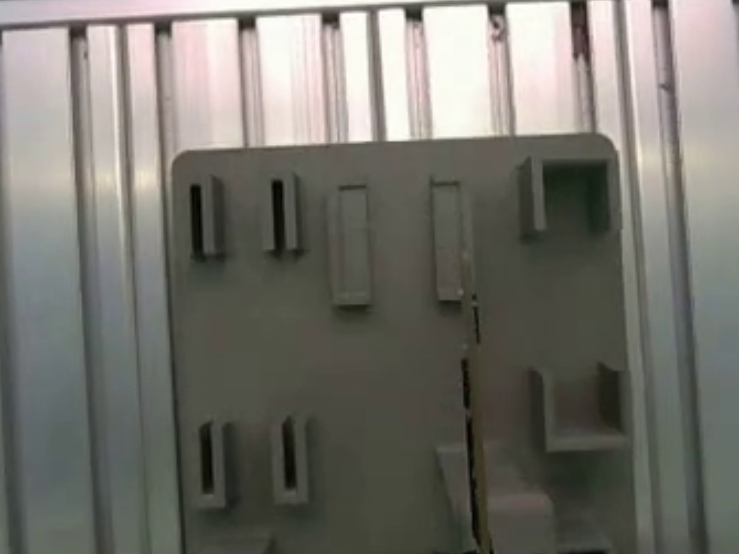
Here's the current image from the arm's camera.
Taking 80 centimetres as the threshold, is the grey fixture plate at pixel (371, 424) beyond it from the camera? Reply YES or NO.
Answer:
NO
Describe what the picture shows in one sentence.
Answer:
A grey plate with rounded corners, raised slots and brackets, and a thin strip standing out near its lower right part sits against a ribbed, shiny metallic surface.
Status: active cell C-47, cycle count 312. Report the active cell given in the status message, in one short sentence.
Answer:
The active cell is C-47.
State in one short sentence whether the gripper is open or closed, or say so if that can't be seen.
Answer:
I can't tell, because no gripper fingers are clearly visible.
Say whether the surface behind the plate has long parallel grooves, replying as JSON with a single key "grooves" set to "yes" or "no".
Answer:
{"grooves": "yes"}
